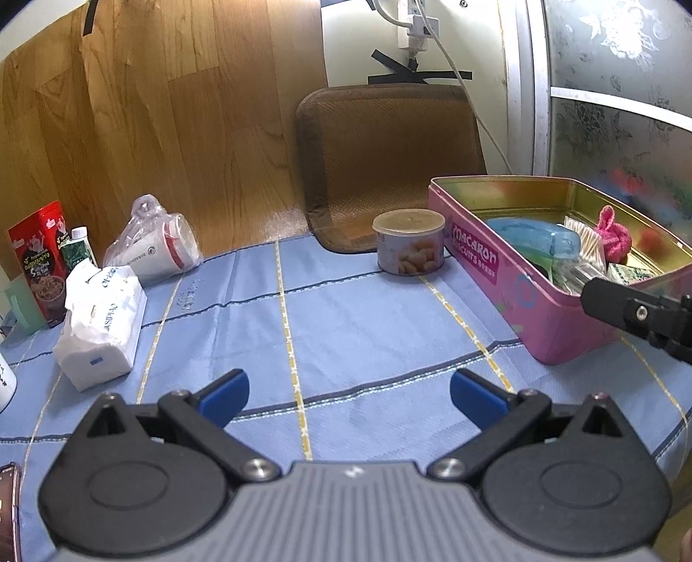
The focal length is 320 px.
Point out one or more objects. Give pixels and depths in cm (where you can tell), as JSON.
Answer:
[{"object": "lidded snack cup", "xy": [408, 242], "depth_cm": 33.8}, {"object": "brown cushion", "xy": [389, 163], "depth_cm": 52.1}, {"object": "tissue pack", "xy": [101, 323], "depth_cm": 25.1}, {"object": "red box", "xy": [39, 259]}]

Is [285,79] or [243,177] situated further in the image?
[243,177]

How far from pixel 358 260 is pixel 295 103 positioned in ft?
0.971

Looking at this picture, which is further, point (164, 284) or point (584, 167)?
point (584, 167)

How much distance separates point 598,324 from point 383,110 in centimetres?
46.1

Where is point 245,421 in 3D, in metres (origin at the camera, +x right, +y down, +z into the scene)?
(-0.079, 0.092, 0.215)

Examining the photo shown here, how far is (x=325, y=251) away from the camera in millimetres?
443

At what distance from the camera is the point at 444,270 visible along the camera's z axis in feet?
1.180

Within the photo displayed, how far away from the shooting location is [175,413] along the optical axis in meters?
0.076

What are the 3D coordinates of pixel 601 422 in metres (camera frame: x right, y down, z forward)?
(0.073, 0.037, 0.068)

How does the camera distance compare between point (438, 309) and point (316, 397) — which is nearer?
point (316, 397)

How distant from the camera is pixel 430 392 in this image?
0.224m

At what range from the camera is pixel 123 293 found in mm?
307

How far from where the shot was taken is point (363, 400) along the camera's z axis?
0.225 m

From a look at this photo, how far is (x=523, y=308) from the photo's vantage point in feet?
0.801

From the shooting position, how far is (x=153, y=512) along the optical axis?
0.130 feet

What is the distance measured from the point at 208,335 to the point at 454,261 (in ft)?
0.955

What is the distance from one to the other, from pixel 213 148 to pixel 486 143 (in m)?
0.547
